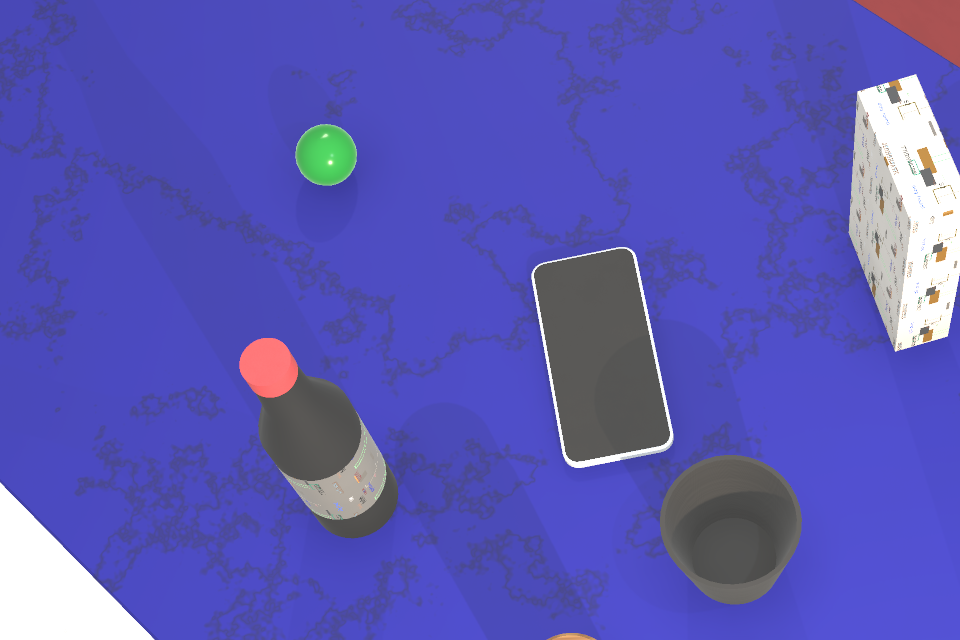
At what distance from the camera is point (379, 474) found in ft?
3.760

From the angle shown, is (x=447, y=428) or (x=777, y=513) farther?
(x=447, y=428)

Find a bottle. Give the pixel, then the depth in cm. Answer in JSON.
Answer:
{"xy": [319, 443], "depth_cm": 105.7}

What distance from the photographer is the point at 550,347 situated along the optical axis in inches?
48.00

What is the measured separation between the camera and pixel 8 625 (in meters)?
2.193

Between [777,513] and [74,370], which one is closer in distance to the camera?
[777,513]

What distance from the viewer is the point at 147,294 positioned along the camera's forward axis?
1298 mm

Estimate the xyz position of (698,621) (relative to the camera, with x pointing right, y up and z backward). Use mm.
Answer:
(140, -194, -1130)

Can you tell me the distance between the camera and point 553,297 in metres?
1.235

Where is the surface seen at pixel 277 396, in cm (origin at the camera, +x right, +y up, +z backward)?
(-11.6, -4.4, -100.6)

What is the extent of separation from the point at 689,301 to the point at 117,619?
3.876ft

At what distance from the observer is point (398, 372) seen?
4.064 ft

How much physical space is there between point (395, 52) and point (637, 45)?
0.611 ft

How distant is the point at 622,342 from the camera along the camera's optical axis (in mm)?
1212

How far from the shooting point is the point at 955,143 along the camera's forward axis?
49.01 inches

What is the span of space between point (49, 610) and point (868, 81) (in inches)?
52.73

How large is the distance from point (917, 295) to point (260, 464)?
45.9 centimetres

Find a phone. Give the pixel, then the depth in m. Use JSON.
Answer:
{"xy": [601, 358], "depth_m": 1.209}

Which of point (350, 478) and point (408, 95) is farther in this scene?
point (408, 95)
